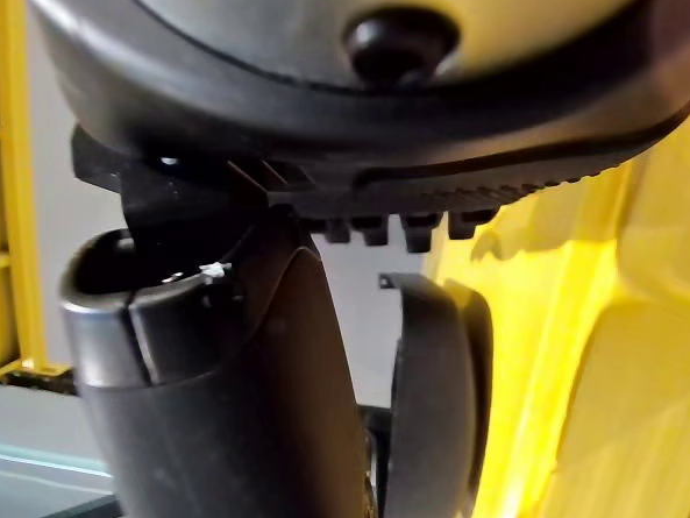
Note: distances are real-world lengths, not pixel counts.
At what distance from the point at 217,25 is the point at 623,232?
10.2 cm

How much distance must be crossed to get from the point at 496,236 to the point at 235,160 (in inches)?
5.23

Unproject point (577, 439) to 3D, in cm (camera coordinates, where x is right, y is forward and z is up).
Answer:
(6.9, 10.0, -5.3)

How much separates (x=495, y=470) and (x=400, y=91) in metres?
0.142

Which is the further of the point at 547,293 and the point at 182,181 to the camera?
the point at 547,293

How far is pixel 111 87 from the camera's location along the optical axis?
0.054m

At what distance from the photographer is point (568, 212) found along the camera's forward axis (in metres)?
0.103

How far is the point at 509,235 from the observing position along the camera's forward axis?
0.146 metres

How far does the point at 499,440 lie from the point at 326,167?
127 millimetres

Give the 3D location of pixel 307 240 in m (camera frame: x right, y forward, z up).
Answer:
(-0.009, 0.084, 0.004)

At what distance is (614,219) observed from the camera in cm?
9.0

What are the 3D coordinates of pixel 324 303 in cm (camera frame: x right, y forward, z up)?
(-0.5, 8.4, -1.1)

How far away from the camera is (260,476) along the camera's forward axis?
0.060 meters

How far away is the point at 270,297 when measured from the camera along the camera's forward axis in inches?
2.52

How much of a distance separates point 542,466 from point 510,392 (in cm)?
2.5

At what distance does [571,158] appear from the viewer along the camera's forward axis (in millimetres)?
61

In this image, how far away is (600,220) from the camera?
0.303 feet

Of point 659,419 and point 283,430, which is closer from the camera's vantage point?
point 283,430

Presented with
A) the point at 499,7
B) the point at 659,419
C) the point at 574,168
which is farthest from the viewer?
the point at 659,419

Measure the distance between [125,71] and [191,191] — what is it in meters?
0.020

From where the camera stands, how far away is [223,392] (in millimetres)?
56

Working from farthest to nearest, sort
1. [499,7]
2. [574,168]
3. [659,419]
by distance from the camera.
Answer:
[659,419]
[574,168]
[499,7]

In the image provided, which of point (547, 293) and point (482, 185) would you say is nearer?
point (482, 185)
